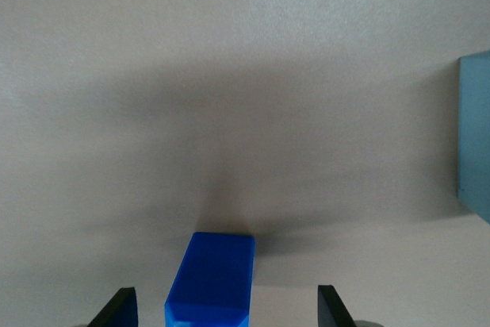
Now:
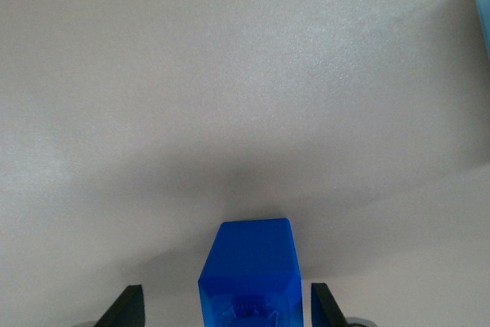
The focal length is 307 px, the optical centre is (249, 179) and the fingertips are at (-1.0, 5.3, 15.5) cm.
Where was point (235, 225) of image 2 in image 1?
[206, 238]
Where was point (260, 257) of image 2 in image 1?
[221, 286]
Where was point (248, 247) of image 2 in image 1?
[213, 270]
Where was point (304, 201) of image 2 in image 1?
[270, 227]
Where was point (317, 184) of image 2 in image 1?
[284, 212]
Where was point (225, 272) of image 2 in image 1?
[189, 300]
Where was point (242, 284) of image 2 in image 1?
[201, 314]
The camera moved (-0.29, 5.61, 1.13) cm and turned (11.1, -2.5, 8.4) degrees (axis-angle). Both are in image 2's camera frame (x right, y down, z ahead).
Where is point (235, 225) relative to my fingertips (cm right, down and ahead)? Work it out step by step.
In image 1: (206, 238)
Lens distortion: small
Without the rotation = (206, 238) rotated by (-11.1, 2.5, -8.4) degrees = (231, 307)
Parallax in y = 307 − 225 = 82 px
Pixels from centre = 307 − 179 = 128 px
Depth = (focal length × move down − pixels from centre × move ahead) ÷ parallax = (307 × 5.61 − 128 × 1.13) ÷ 82 = (1722.27 − 144.64) ÷ 82 = 1577.63 ÷ 82 = 19.2 cm
Right of the camera = (x − centre x) × depth ÷ focal length = (235 − 249) × 19.2 ÷ 307 = -0.9 cm
Down from the camera = (y − centre y) × depth ÷ focal length = (225 − 179) × 19.2 ÷ 307 = 2.9 cm
Offset = (right, down, depth) − fingertips = (-0.9, 2.9, 19.2) − (-1.0, 5.3, 15.5) = (0.1, -2.4, 3.7) cm
Is that point where the fingertips would close? no
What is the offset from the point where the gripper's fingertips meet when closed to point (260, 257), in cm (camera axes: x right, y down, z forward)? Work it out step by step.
In image 1: (221, 286)
Lens distortion: small
Without the rotation = (221, 286) rotated by (-11.1, 2.5, -8.4) degrees = (254, 360)
Parallax in y = 360 − 257 = 103 px
Pixels from centre = 360 − 179 = 181 px
Depth = (focal length × move down − pixels from centre × move ahead) ÷ parallax = (307 × 5.61 − 181 × 1.13) ÷ 103 = (1722.27 − 204.53) ÷ 103 = 1517.74 ÷ 103 = 14.7 cm
Right of the camera = (x − centre x) × depth ÷ focal length = (260 − 249) × 14.7 ÷ 307 = 0.5 cm
Down from the camera = (y − centre y) × depth ÷ focal length = (257 − 179) × 14.7 ÷ 307 = 3.7 cm
Offset = (right, down, depth) − fingertips = (0.5, 3.7, 14.7) − (-1.0, 5.3, 15.5) = (1.5, -1.6, -0.8) cm
Is that point where the fingertips would close? maybe
